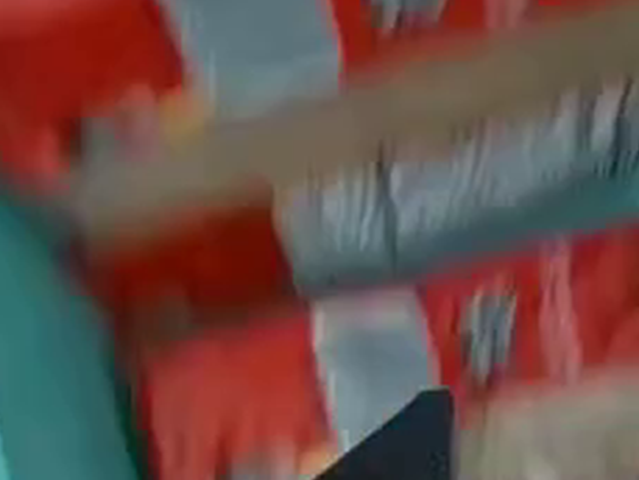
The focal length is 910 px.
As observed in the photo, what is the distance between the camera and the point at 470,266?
0.26m

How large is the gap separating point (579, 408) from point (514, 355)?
0.91 inches

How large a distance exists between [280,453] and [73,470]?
70 millimetres

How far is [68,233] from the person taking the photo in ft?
0.74

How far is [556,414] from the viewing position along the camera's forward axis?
0.791ft

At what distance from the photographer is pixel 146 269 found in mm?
244

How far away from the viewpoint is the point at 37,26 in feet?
0.58

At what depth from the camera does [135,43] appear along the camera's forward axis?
0.609 feet

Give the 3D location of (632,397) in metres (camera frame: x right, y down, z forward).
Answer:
(0.087, 0.044, 0.240)

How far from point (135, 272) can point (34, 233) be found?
0.03 metres

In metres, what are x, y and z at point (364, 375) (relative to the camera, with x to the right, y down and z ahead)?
(0.013, 0.037, 0.248)

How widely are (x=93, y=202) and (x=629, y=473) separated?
0.15 meters

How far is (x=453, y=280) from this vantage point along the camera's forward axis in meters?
0.25

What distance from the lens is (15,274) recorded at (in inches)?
7.59

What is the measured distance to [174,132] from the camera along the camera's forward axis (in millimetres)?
208

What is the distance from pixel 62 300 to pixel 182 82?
0.06 metres

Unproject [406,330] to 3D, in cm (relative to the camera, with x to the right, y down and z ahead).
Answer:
(2.5, 2.5, 25.1)
